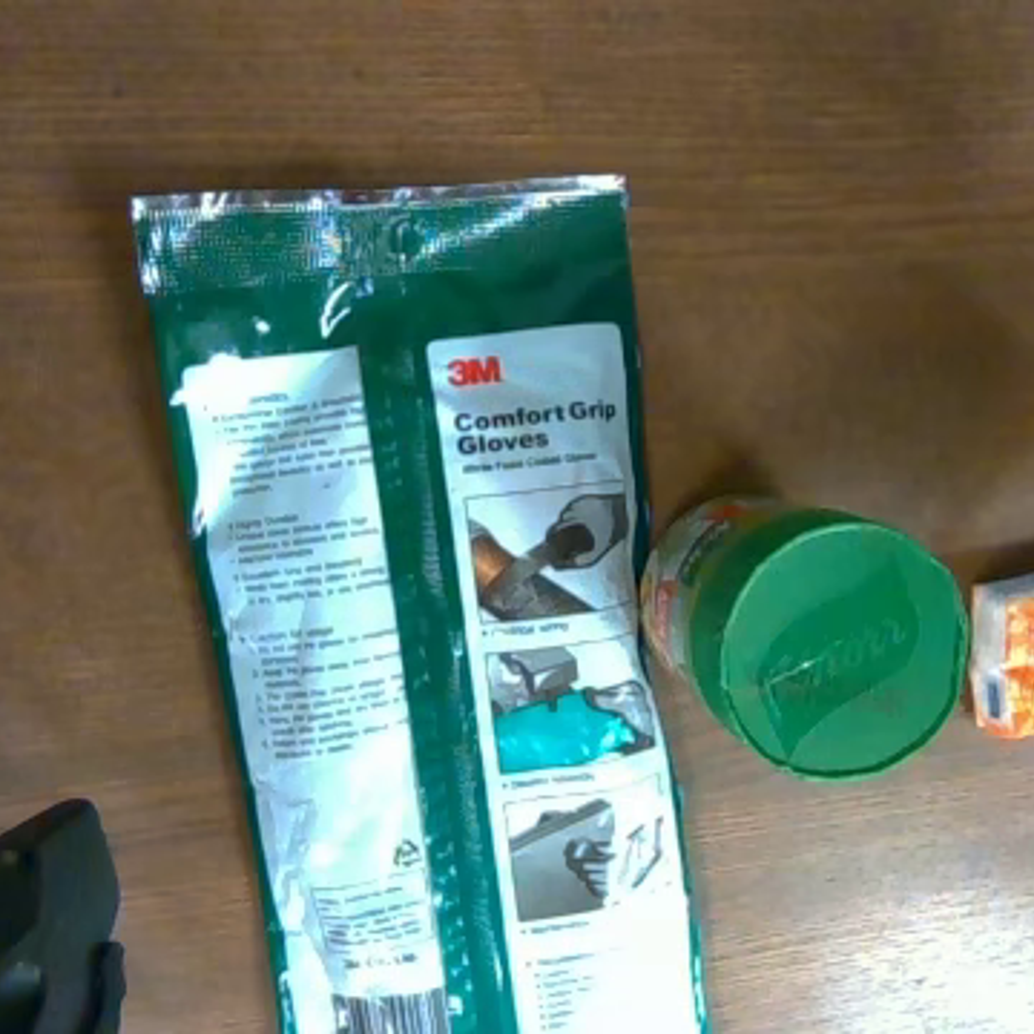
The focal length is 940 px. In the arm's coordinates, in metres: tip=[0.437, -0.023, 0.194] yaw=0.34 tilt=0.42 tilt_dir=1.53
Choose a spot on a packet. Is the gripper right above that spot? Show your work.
Packet: at (397, 325)
Where the gripper would land: (482, 588)
Offset right in the picture ≈ -0.025 m
Offset up in the picture ≈ 0.078 m
Picture right, in the arm's axes = (cos(yaw), sin(yaw)) = (cos(0.34), sin(0.34)) = (0.943, 0.333)
Picture up, in the arm's axes = (-sin(yaw), cos(yaw)) = (-0.333, 0.943)
Move = offset right * picture right + offset up * picture up = -0.025 * (0.943, 0.333) + 0.078 * (-0.333, 0.943) = (-0.050, 0.065) m
New position = tip + move = (0.437, -0.023) + (-0.050, 0.065) = (0.387, 0.042) m
Length of the move = sqrt((-0.050)^2 + 0.065^2) = 0.082 m
Lined up (within 0.02 m)? 0.082 >= 0.02, so no
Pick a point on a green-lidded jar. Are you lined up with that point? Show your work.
Green-lidded jar: at (805, 618)
Where the gripper would land: (482, 588)
Offset right in the picture ≈ 0.074 m
Offset up in the picture ≈ 0.002 m
Picture right, in the arm's axes = (cos(yaw), sin(yaw)) = (cos(0.34), sin(0.34)) = (0.943, 0.333)
Picture up, in the arm's axes = (-sin(yaw), cos(yaw)) = (-0.333, 0.943)
Move = offset right * picture right + offset up * picture up = 0.074 * (0.943, 0.333) + 0.002 * (-0.333, 0.943) = (0.069, 0.027) m
New position = tip + move = (0.437, -0.023) + (0.069, 0.027) = (0.506, 0.004) m
Length of the move = sqrt(0.069^2 + 0.027^2) = 0.074 m
Lined up (within 0.02 m)? 0.074 >= 0.02, so no
